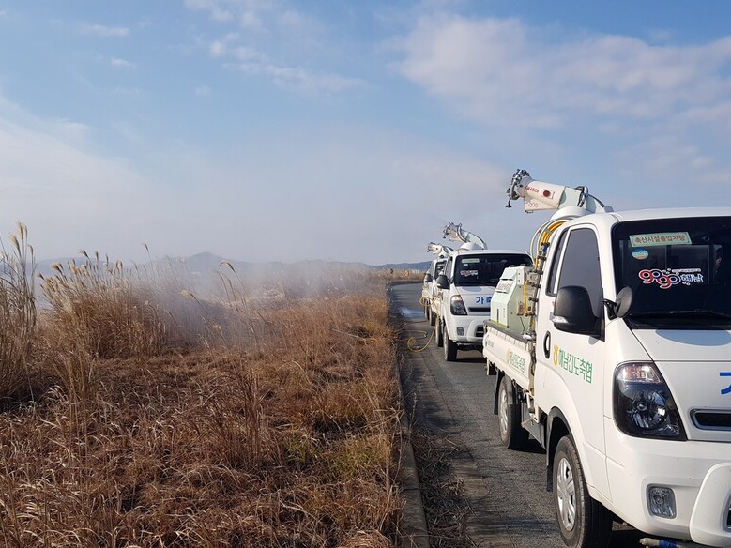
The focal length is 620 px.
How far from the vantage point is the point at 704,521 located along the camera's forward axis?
2.79m

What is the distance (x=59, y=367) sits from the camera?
21.8 feet

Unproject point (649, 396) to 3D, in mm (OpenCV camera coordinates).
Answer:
(1364, 588, 2962)

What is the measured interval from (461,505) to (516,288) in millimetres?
2593

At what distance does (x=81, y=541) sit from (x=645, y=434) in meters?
3.02

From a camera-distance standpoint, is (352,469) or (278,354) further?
(278,354)

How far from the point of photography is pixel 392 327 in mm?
16248

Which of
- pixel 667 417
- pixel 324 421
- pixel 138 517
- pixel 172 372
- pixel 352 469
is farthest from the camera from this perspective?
pixel 172 372

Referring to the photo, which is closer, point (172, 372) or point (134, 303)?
point (172, 372)

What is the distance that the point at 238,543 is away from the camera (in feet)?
11.9

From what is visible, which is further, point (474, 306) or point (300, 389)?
point (474, 306)

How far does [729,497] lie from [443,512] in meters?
2.17

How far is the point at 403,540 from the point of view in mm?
3814

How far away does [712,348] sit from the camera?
3006 mm

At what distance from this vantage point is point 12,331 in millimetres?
6442

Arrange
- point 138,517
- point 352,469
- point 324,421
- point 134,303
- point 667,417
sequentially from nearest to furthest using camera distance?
point 667,417
point 138,517
point 352,469
point 324,421
point 134,303

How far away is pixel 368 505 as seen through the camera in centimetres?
402

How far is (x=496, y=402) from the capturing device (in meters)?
6.57

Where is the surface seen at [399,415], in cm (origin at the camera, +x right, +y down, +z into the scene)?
(34, 144, 629)

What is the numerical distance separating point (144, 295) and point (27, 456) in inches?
234

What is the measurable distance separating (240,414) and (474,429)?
2.79 m

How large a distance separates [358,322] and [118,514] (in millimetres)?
10965

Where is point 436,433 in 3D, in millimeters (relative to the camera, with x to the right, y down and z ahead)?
(765, 1706, 6623)
